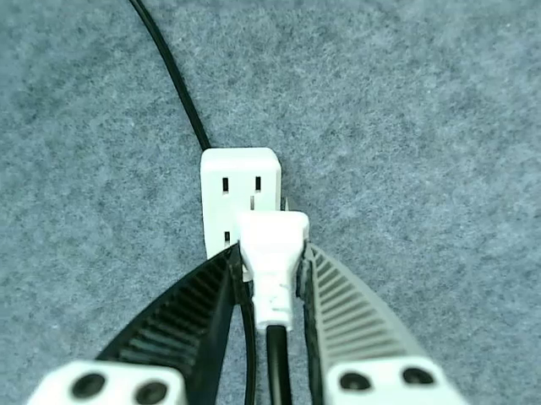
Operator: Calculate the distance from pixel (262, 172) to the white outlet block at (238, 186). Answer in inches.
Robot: 0.4 inches
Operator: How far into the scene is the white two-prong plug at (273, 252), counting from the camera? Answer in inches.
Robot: 4.9 inches
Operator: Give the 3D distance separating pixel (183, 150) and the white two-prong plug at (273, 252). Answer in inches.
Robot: 2.6 inches
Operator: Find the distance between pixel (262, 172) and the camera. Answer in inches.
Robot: 5.6 inches
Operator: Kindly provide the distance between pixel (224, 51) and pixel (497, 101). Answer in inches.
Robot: 4.2 inches
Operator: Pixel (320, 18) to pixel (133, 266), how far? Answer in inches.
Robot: 5.2 inches
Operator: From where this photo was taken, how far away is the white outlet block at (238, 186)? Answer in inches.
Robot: 5.6 inches
